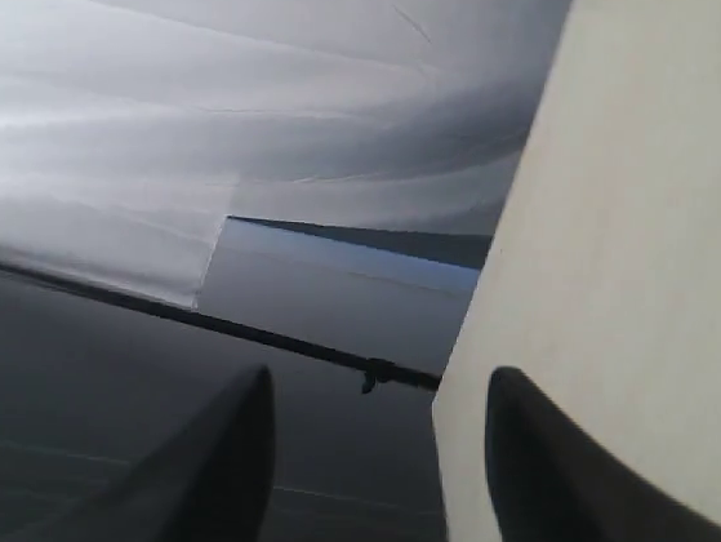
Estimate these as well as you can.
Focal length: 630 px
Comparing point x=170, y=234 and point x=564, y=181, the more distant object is point x=170, y=234.
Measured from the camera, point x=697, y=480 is 35 cm away.
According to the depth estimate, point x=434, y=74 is 83 cm from the camera.
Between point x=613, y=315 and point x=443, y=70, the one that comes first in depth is point x=613, y=315.
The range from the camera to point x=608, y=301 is 46 cm.
